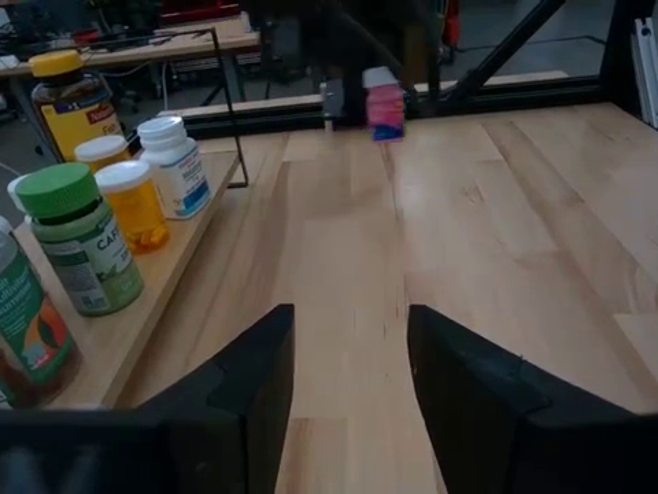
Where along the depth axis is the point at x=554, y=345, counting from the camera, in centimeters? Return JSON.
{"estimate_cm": 29.6}

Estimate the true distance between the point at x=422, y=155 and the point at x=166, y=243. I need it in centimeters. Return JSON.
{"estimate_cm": 34.2}

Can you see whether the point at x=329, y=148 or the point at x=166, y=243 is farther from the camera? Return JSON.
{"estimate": "point at x=329, y=148"}

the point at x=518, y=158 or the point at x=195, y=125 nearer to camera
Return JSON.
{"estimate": "point at x=518, y=158"}

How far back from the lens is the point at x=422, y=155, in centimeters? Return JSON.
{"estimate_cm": 56.7}

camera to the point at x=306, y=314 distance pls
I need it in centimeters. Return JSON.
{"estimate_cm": 34.5}

